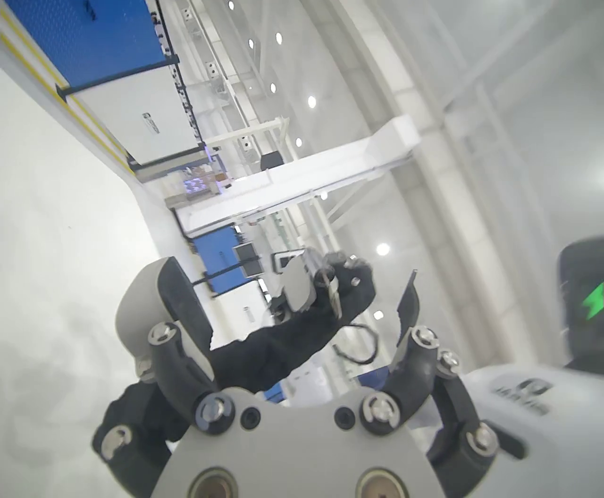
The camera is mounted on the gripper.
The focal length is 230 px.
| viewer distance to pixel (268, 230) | 622 cm |
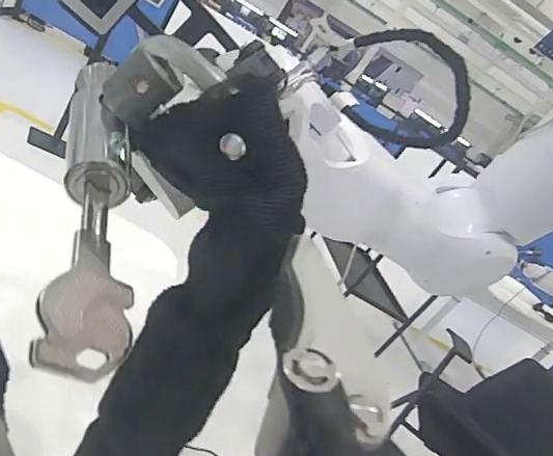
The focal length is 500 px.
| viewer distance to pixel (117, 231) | 65 cm |
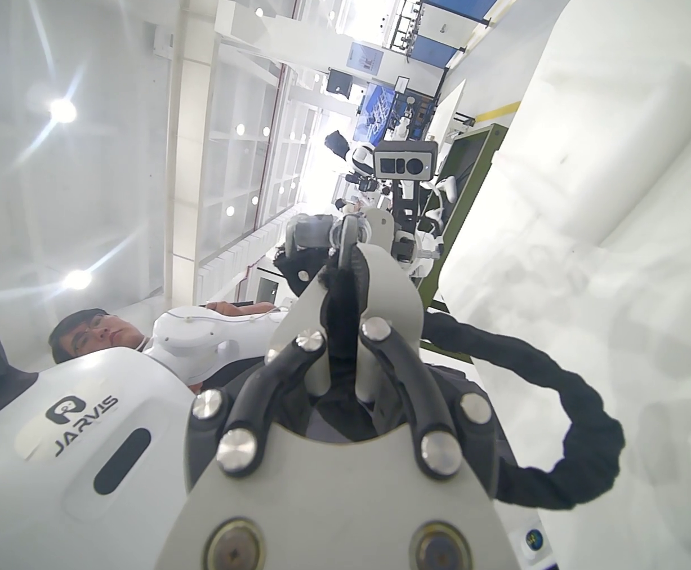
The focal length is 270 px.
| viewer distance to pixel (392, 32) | 554 cm |
